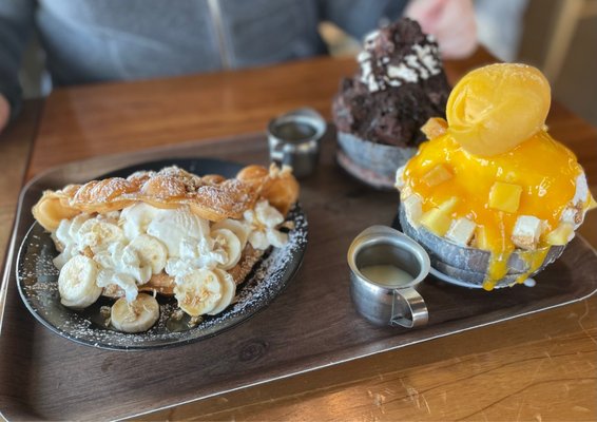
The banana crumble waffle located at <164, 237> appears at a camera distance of 59.4 cm.
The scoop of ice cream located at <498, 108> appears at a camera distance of 53.1 cm.
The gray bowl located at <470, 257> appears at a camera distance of 57.0 cm.
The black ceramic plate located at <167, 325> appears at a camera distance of 57.7 cm.
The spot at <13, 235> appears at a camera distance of 66.9 cm.
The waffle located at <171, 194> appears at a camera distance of 59.1 cm.
